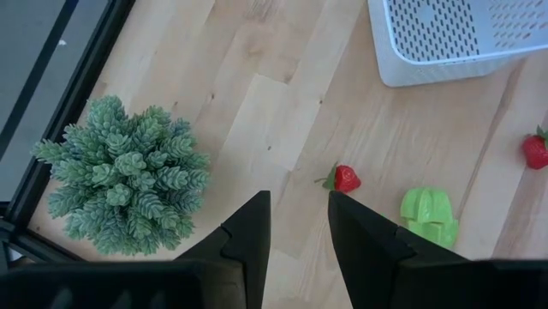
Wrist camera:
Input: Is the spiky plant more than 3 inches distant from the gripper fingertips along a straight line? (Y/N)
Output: Y
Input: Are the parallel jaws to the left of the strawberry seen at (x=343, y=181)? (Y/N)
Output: Y
